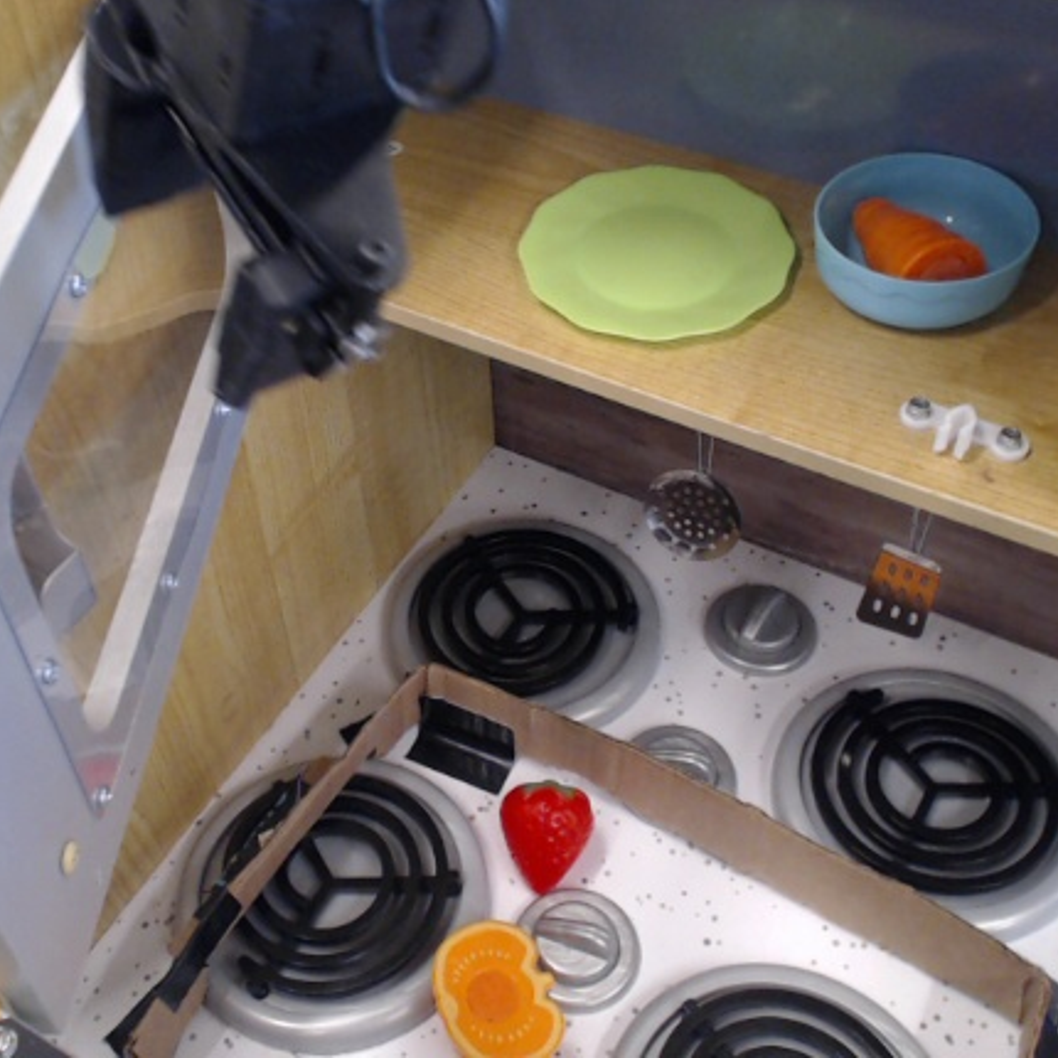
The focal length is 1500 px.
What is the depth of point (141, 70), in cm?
30.0
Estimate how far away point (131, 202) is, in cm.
33.6
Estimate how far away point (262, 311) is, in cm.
27.8
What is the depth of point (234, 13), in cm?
24.7
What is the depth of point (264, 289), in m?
0.275
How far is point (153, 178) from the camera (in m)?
0.333
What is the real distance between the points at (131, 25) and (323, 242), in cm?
7.1
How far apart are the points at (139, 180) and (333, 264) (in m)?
0.087
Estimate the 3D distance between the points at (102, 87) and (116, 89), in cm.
0.4
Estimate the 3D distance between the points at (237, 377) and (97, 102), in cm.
6.4
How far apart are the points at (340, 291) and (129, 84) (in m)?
0.064
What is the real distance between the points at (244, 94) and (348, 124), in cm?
2.6
